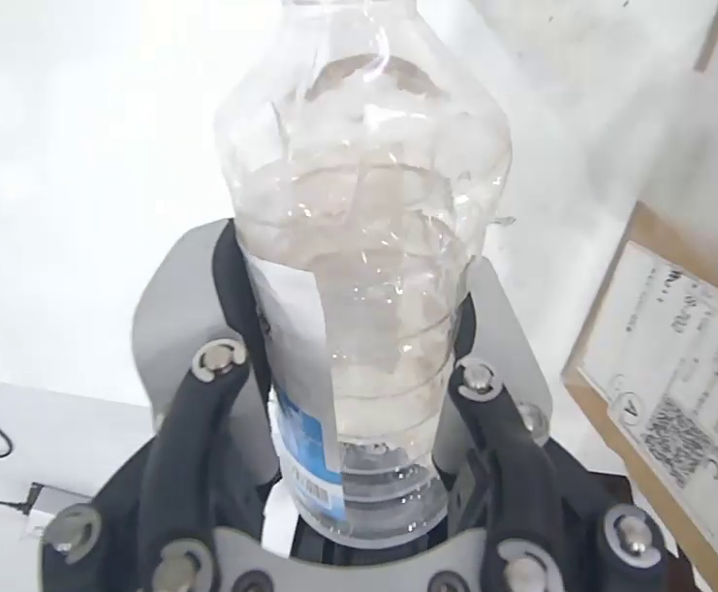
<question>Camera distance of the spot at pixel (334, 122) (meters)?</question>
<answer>approximately 0.082 meters</answer>
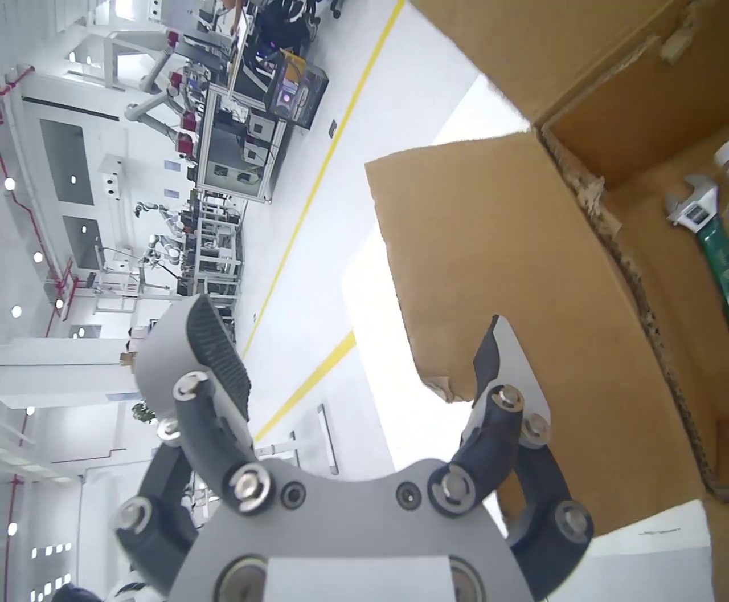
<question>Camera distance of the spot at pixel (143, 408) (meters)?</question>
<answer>approximately 4.970 meters</answer>
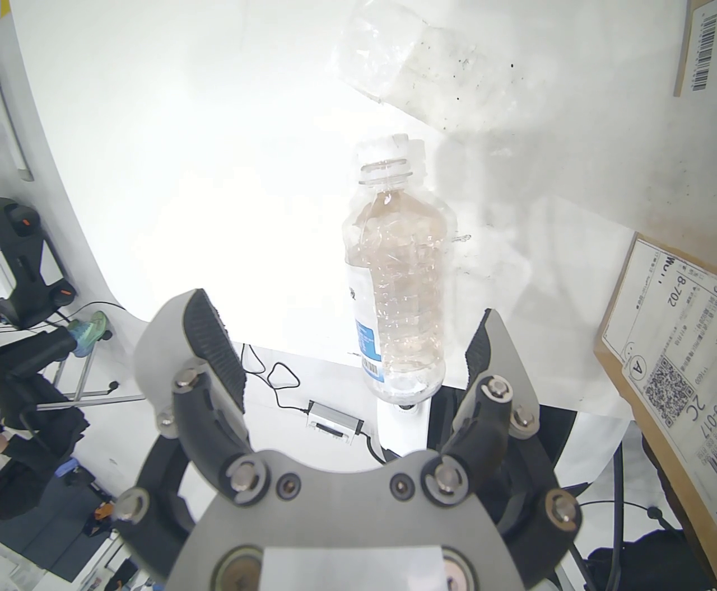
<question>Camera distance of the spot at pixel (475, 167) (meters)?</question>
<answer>approximately 0.169 meters</answer>
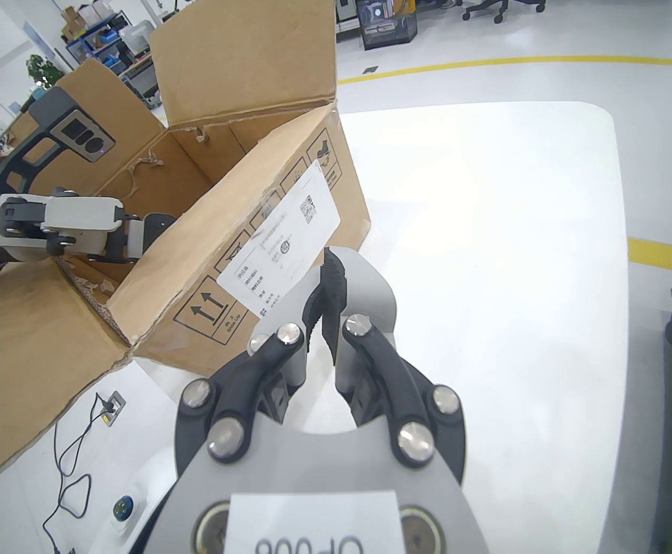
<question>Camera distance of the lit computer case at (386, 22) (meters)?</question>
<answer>approximately 2.088 meters</answer>
